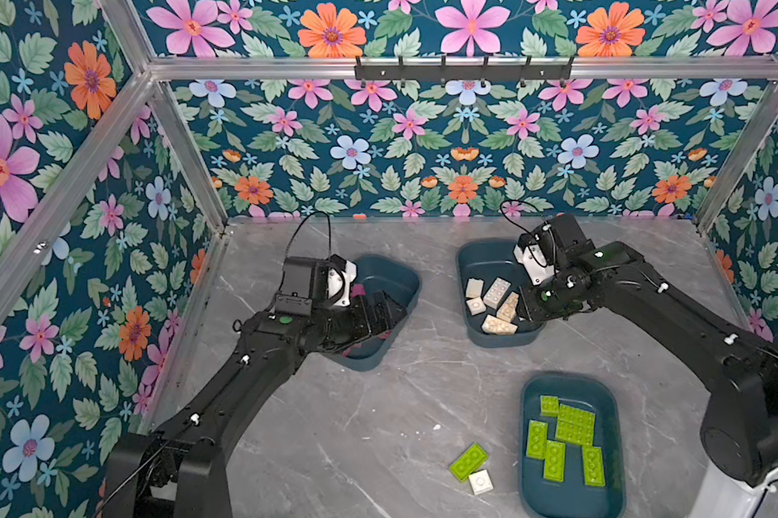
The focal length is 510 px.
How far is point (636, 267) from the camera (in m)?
0.632
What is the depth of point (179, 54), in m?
0.935
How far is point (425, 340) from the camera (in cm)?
101.5
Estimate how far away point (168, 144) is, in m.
1.048
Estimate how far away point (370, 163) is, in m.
1.140
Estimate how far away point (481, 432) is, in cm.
90.2
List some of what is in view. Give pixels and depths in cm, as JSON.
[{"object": "green long brick", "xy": [538, 438], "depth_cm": 88.4}, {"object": "green long brick", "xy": [475, 455], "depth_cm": 87.0}, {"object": "green long brick", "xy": [554, 457], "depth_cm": 86.1}, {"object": "white small brick", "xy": [480, 482], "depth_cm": 83.7}, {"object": "black bracket on rail", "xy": [443, 73], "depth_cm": 93.3}]
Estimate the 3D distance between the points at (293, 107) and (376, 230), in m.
0.331
